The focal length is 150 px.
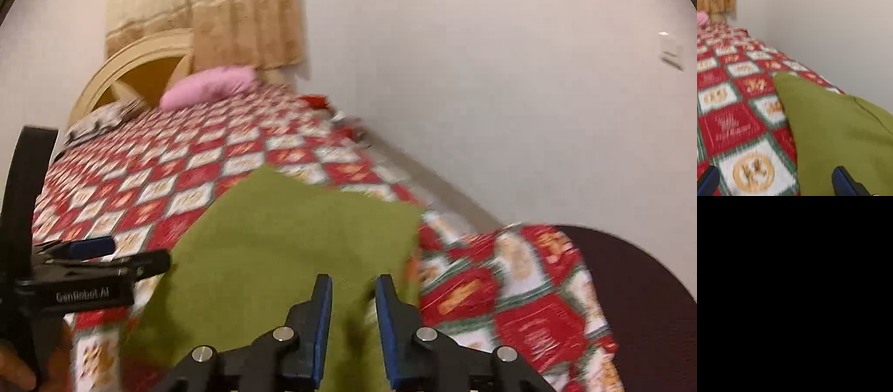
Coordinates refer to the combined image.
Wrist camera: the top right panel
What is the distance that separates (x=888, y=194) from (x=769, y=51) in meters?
0.583

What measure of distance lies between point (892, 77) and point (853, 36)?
0.440 meters

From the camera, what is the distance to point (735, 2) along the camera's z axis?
1405 millimetres

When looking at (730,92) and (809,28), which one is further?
(809,28)

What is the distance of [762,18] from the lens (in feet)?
5.858

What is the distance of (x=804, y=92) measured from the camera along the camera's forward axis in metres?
0.227

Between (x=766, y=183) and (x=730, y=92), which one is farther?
(x=730, y=92)

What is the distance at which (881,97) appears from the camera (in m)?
1.060

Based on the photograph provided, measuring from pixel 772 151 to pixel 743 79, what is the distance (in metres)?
0.215

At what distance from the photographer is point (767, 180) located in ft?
0.488

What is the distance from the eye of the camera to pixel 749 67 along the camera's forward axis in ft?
1.296

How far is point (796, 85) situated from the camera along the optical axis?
0.814ft

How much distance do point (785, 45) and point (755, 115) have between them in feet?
5.463

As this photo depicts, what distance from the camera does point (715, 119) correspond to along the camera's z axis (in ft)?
0.702

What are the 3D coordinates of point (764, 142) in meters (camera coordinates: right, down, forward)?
(-0.042, 0.061, 0.196)

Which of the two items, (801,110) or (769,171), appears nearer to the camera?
(769,171)

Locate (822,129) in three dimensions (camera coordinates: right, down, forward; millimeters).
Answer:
(33, 36, 171)

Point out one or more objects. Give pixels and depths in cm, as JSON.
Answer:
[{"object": "green garment", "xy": [846, 150], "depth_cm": 15.1}]
